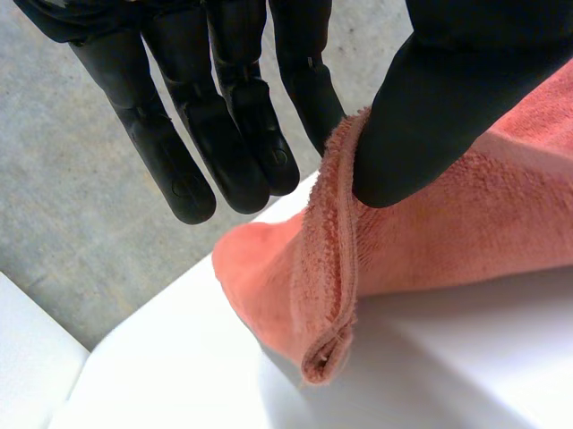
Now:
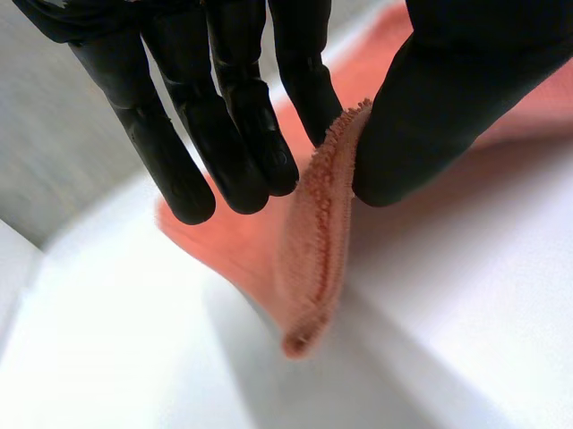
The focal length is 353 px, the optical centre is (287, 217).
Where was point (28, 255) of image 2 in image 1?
[75, 360]
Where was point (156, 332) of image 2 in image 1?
out of view
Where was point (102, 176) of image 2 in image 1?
[157, 269]
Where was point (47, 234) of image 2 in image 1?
[100, 338]
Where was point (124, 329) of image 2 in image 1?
out of view
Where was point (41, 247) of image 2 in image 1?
[91, 349]
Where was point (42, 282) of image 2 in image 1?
[81, 399]
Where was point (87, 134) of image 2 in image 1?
[144, 226]
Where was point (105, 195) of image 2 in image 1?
[159, 289]
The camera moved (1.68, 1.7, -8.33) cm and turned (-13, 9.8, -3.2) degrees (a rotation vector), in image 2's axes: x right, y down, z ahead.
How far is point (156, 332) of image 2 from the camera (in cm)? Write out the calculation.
In image 1: out of view, so can't triangulate
Estimated depth ≈ 29.4 cm
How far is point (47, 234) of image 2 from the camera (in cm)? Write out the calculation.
In image 1: (100, 338)
Lens distortion: small
Corrected for the turn = (100, 338) rotated by (13, -9.8, 3.2) degrees = (21, 249)
Disparity in x = 21 − 47 = -26 px
Pixels from centre = 21 − 287 = -266 px
Depth = (focal length × move right − pixels from centre × move ahead) / disparity = (353 × 1.68 − (-266) × (-8.33)) / (-26) = (593.04 − 2215.78) / (-26) = -1622.74 / (-26) = 62.4 cm
